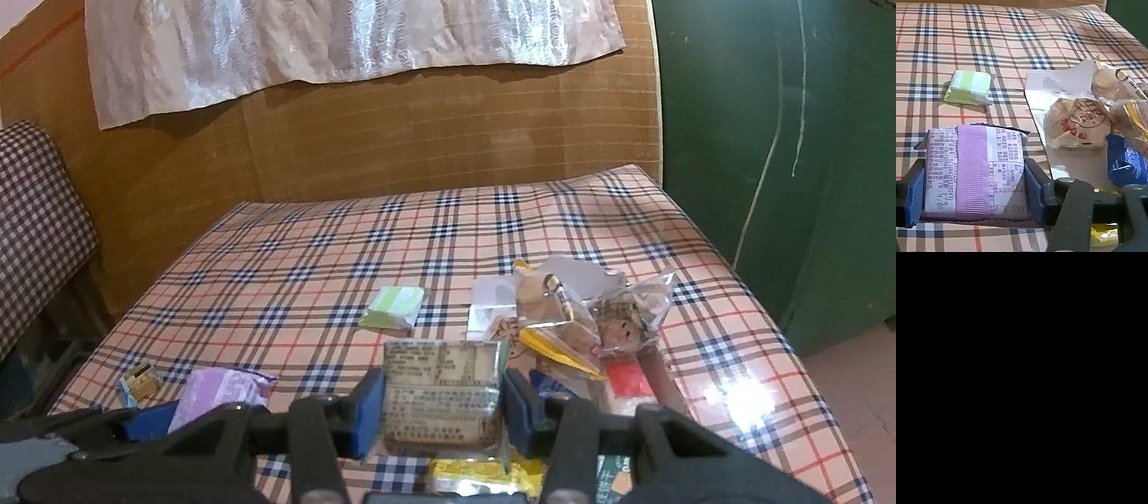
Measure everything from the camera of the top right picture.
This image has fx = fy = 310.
Q: How wide must the gripper open to fit around the green packet at pixel (969, 87)? [cm]
A: Approx. 5.5 cm
